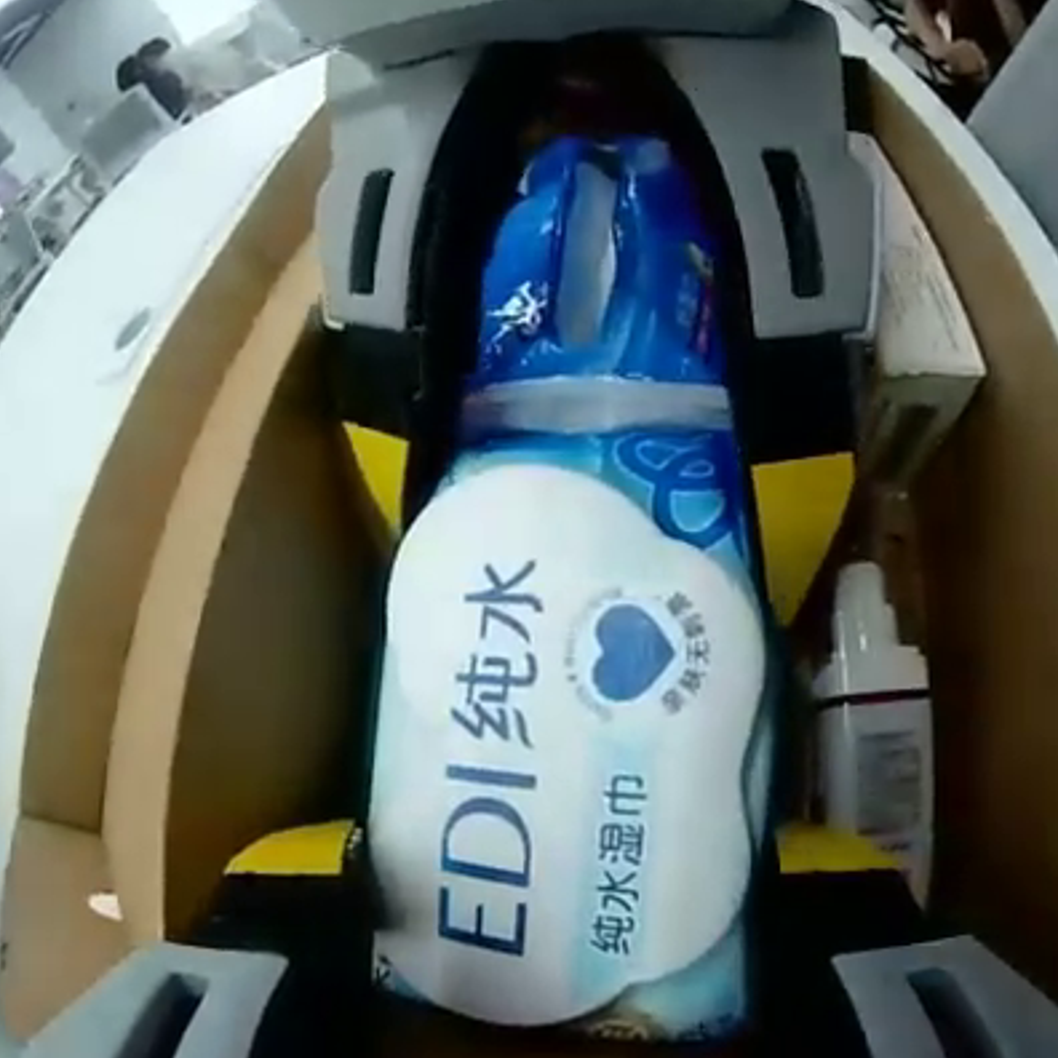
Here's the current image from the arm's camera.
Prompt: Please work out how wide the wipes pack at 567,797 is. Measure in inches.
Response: about 2.7 inches

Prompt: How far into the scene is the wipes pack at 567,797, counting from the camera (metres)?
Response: about 0.091 metres

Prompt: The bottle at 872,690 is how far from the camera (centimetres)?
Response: about 11.3 centimetres

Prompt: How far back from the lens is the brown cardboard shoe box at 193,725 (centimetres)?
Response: about 8.3 centimetres

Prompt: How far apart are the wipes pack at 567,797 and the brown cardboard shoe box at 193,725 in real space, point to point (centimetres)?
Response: about 6.7 centimetres

